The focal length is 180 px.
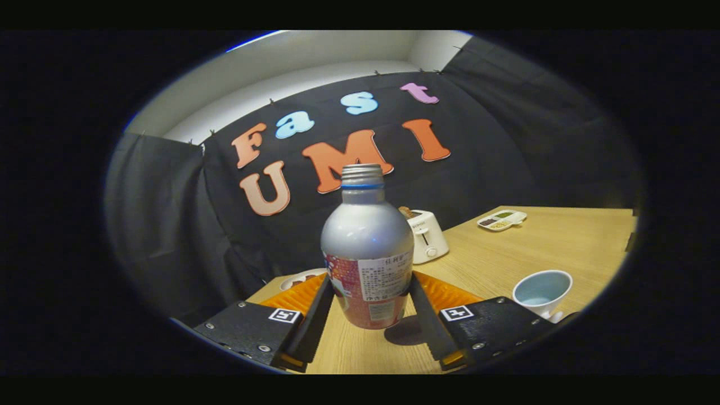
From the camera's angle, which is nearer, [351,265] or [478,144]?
[351,265]

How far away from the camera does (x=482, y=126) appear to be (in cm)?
74.3

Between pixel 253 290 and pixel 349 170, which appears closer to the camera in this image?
pixel 349 170

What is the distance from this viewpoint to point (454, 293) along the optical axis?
0.322 ft

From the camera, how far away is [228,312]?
0.199 feet

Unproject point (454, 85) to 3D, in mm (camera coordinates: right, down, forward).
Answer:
(535, -845, 742)

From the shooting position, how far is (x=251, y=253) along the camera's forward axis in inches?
39.11

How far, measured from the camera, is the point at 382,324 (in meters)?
0.126

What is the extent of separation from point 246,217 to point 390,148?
3.123ft

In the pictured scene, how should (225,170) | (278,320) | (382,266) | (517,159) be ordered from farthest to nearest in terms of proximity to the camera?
(225,170), (517,159), (382,266), (278,320)

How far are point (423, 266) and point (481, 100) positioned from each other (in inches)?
40.30

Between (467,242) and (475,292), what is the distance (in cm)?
27.7

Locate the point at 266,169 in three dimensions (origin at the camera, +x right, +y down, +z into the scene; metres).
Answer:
(-0.557, -0.265, 0.925)

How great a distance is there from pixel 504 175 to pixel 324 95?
114.8 cm

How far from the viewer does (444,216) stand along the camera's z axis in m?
0.860

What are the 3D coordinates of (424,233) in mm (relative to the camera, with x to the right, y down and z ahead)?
(165, 72, 481)

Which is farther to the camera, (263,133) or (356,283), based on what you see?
(263,133)

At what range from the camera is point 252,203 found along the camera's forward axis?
3.129ft

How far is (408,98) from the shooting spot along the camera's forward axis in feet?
2.755

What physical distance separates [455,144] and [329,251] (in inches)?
37.60

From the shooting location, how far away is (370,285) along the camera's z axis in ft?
0.357

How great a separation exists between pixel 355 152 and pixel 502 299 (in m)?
0.911

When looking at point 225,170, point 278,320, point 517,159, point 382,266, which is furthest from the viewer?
point 225,170
